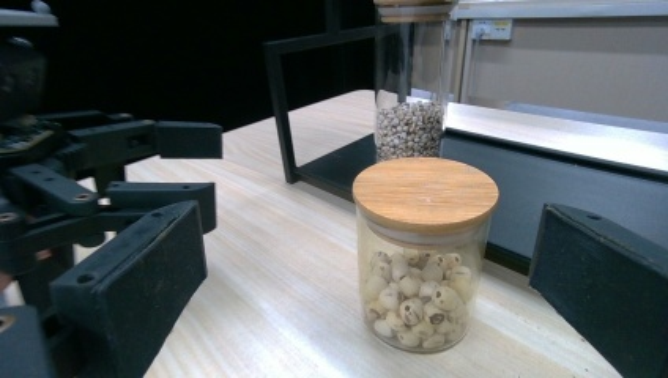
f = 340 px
Where along the depth axis is point x=326, y=178, counting from the camera in mm? A rough figure will do.
358
Where along the depth axis is point x=400, y=120, counting from the camera in mm? A rough figure will do.
308
Where along the depth axis is point x=596, y=296, counting from the camera in mm? A rough figure will do.
75
